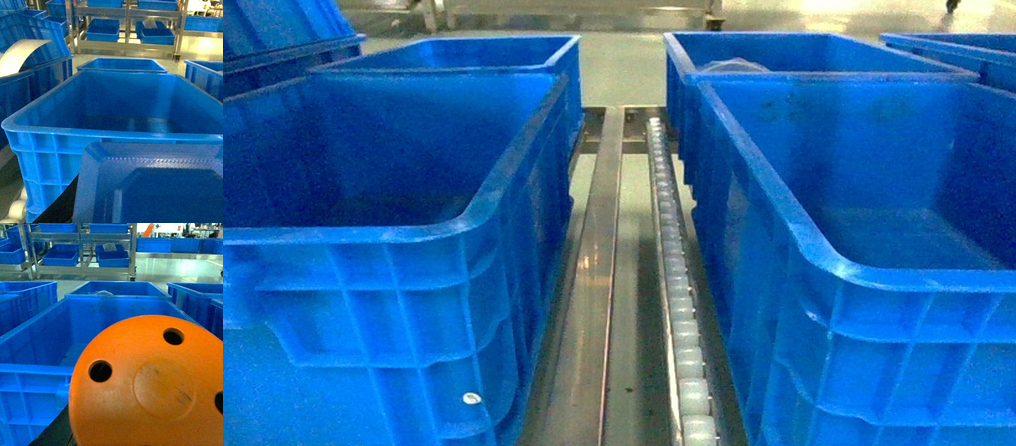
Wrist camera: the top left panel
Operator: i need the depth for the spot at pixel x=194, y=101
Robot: It's about 416 millimetres away.
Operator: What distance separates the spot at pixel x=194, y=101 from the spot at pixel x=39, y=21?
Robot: About 649 millimetres, straight-line.
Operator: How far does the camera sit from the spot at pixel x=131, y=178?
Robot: 62 millimetres.
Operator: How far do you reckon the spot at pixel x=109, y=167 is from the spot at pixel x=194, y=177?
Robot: That's roughly 32 millimetres.
